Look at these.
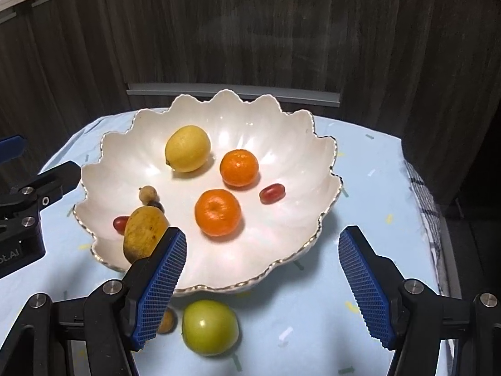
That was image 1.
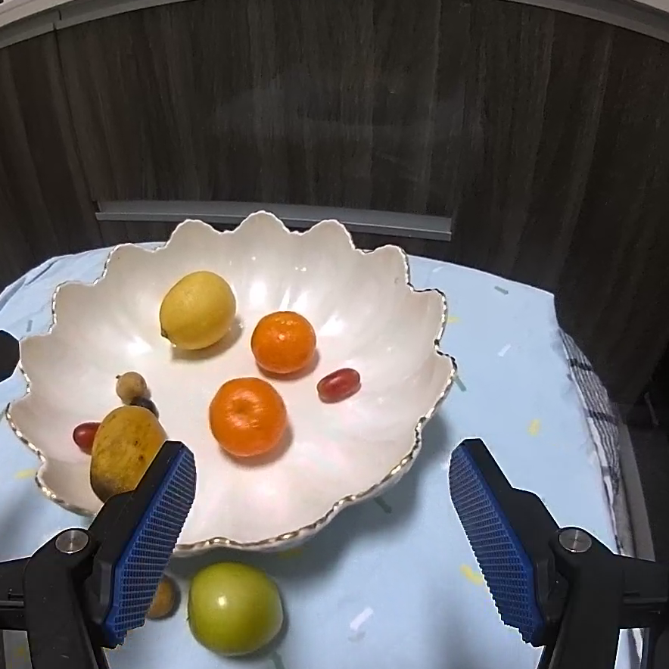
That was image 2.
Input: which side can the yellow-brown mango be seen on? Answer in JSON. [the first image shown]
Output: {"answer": "left"}
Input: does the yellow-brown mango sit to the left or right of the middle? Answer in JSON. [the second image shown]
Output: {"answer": "left"}
